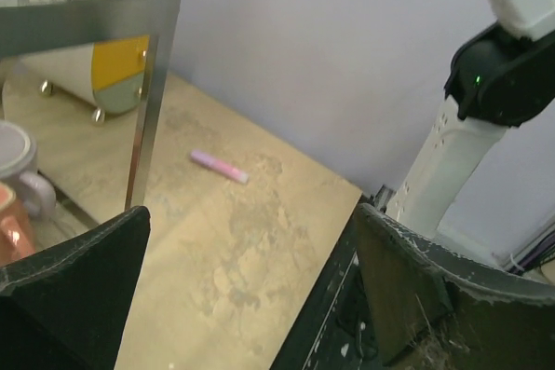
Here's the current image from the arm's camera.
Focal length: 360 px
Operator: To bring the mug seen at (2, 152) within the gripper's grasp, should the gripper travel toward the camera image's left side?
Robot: yes
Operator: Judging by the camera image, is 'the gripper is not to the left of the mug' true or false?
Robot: true
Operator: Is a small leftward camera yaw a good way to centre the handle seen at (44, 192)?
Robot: yes
